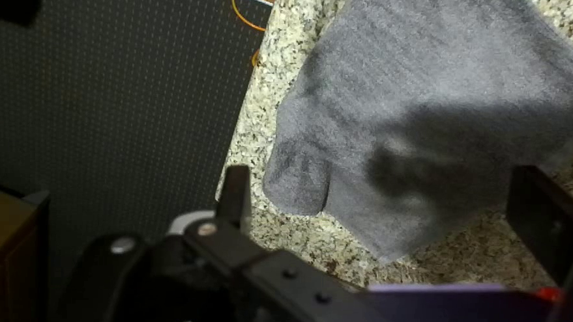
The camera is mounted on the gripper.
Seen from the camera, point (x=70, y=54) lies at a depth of 1644 mm.
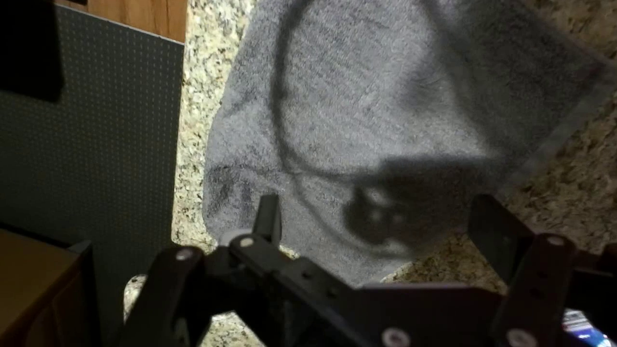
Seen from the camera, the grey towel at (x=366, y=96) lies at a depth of 364 mm.
